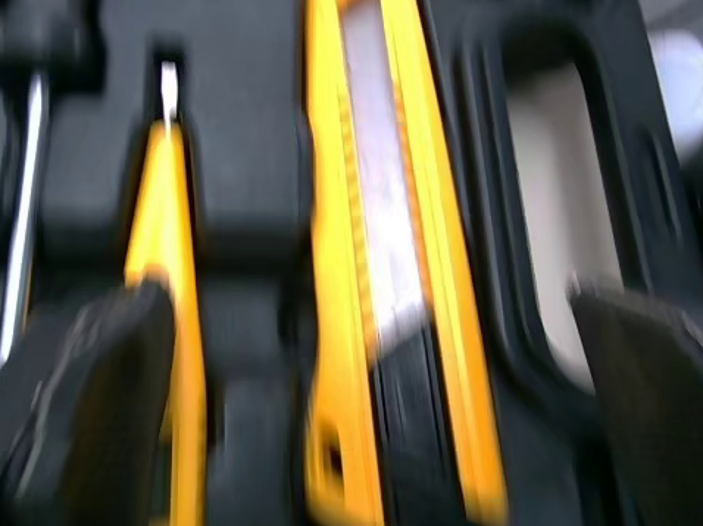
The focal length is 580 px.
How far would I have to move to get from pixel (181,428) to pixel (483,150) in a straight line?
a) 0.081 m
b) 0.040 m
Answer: a) 0.081 m
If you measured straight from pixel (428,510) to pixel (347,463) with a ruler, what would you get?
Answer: 0.016 m
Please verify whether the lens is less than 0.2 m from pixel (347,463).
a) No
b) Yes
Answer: b) Yes
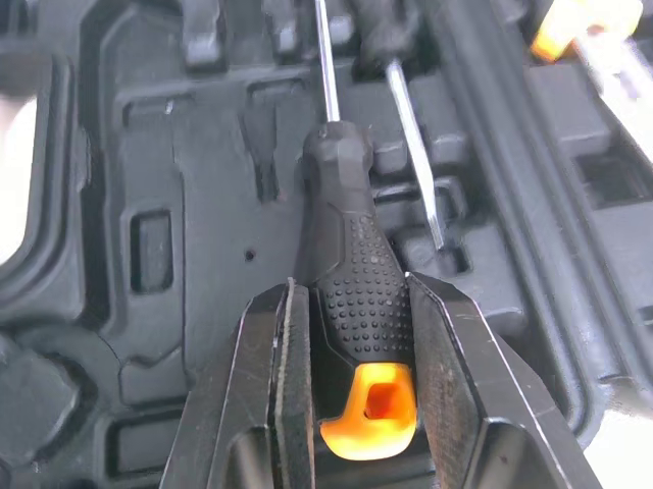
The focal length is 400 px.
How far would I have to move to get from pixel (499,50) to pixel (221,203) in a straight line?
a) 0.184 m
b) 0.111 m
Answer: b) 0.111 m
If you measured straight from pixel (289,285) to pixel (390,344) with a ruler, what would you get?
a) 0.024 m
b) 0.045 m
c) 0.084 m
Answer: a) 0.024 m
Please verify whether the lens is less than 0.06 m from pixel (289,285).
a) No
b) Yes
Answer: a) No
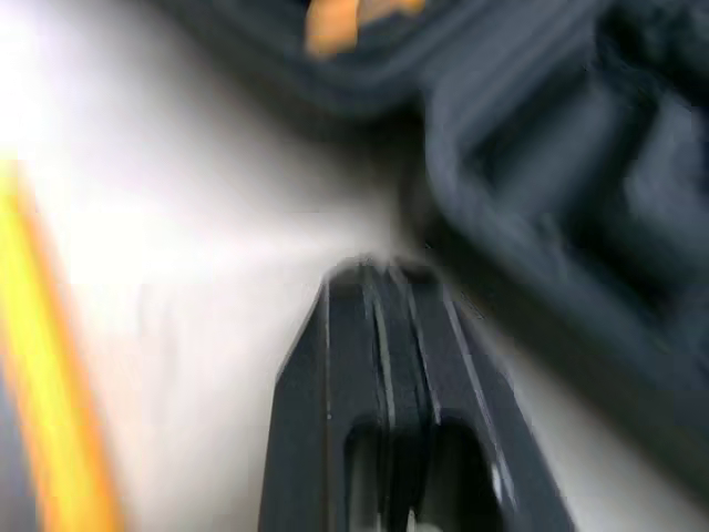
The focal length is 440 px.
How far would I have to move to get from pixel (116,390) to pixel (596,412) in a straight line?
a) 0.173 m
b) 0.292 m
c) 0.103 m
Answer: c) 0.103 m
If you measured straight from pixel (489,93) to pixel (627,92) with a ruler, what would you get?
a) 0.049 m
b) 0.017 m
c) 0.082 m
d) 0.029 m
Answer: a) 0.049 m
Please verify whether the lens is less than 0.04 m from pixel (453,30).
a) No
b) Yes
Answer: a) No
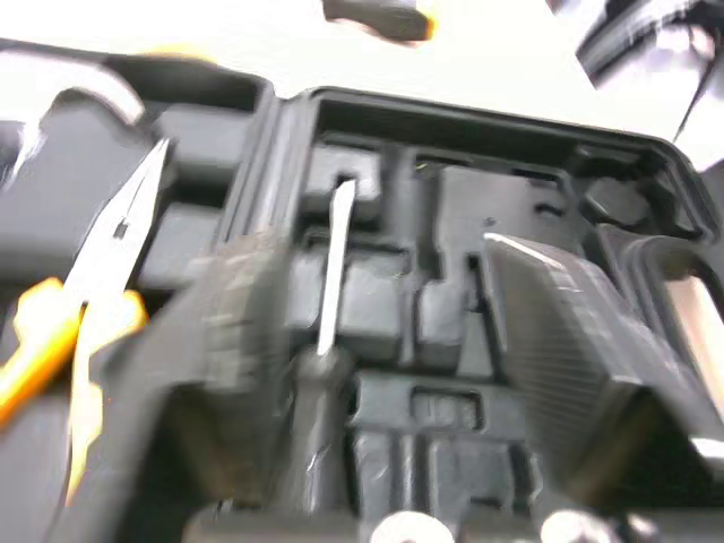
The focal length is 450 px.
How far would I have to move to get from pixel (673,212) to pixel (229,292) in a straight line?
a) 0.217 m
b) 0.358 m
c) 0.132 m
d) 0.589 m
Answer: a) 0.217 m
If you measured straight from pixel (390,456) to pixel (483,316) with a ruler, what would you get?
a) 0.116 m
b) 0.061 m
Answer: b) 0.061 m
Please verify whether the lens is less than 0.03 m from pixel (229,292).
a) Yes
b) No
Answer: b) No
